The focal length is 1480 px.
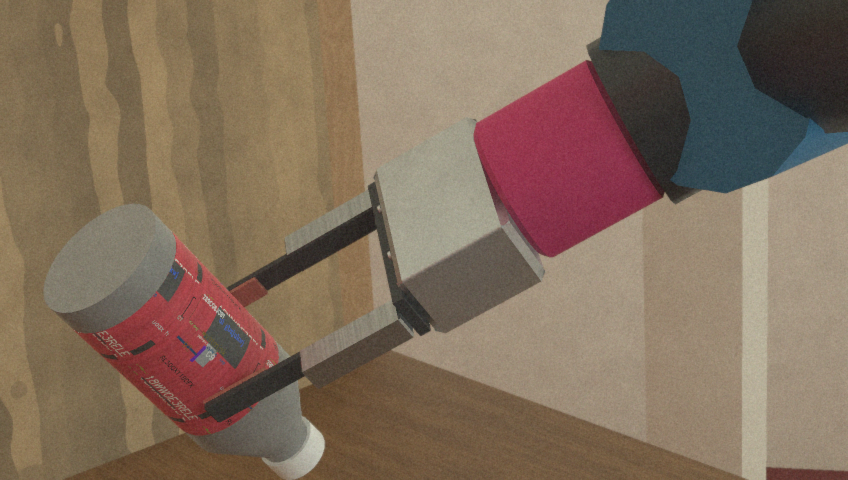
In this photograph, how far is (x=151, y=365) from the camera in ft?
2.154

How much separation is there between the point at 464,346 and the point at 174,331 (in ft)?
8.489

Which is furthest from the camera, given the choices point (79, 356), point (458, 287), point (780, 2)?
point (79, 356)

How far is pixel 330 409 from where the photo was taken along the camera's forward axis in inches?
53.70

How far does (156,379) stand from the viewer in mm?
663

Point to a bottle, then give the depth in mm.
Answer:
(177, 336), 652 mm

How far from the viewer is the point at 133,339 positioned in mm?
645

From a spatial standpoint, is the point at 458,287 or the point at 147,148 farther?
the point at 147,148

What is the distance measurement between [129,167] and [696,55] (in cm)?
73.8

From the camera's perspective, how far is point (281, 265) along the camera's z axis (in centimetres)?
71.5

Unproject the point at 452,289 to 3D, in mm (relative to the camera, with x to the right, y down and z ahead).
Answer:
(12, 21, 641)

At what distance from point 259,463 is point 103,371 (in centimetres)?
15.5

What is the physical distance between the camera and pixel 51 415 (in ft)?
4.064

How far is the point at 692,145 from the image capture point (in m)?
0.613

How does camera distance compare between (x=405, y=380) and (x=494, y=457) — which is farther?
(x=405, y=380)

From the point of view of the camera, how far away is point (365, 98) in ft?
10.182

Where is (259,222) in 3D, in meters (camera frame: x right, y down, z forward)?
(-0.150, -0.016, 1.347)

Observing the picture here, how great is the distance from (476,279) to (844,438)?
262.0 cm
